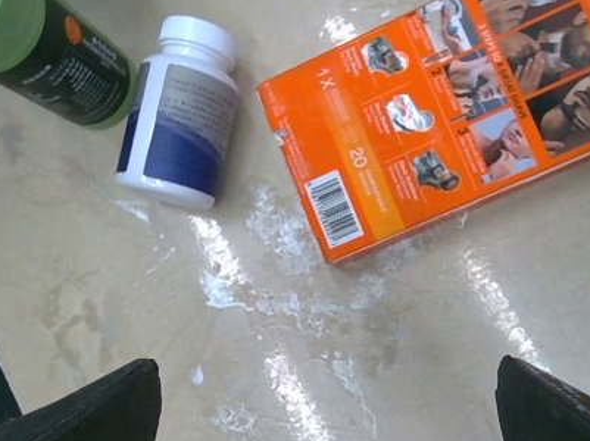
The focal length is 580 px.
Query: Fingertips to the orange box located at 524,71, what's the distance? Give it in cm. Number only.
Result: 19.5
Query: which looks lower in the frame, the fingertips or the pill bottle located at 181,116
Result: the fingertips
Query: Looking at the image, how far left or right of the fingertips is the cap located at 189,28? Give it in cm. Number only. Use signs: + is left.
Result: +6.8
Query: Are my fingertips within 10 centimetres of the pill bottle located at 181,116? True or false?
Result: false
